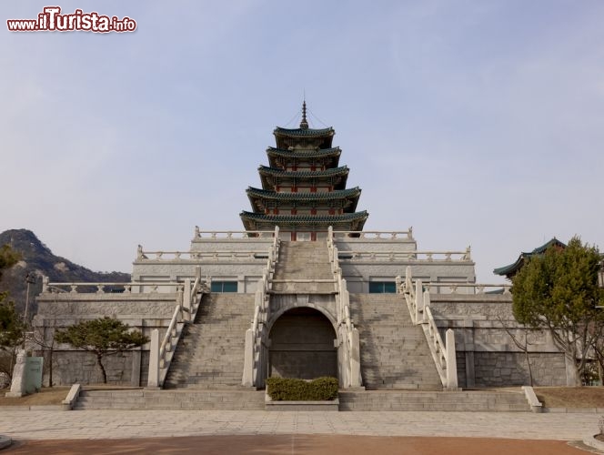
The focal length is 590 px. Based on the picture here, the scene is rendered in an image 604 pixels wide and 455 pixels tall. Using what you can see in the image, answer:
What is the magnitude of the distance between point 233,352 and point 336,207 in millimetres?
26599

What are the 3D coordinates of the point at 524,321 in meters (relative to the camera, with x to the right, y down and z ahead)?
(8.48, 3.59, 22.34)

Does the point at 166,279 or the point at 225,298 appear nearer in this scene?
the point at 225,298

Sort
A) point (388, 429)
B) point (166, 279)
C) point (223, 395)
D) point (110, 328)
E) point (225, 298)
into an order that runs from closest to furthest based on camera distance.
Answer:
point (388, 429)
point (223, 395)
point (110, 328)
point (225, 298)
point (166, 279)

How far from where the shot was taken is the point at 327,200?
47531 mm

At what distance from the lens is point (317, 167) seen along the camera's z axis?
52281 millimetres

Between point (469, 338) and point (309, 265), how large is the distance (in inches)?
402

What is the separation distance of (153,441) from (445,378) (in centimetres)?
1226

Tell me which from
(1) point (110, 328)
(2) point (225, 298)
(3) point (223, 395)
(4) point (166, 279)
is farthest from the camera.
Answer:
(4) point (166, 279)

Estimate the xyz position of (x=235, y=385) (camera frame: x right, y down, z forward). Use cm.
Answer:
(-242, 572, 2125)

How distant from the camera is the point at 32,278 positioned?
3659 centimetres

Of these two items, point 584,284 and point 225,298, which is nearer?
point 584,284

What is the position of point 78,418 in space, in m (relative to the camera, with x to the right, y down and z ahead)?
(-6.26, 5.34, 16.42)

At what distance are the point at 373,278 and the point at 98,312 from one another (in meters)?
16.9

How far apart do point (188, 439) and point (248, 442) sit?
1.33m

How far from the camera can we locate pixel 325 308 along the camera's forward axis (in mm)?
26719

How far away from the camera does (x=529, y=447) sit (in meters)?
11.6

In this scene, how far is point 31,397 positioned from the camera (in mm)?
19688

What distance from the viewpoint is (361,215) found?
45.7 m

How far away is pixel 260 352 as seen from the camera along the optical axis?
22.4 meters

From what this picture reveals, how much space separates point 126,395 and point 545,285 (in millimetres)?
15420

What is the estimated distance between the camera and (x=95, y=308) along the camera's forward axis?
92.9 feet
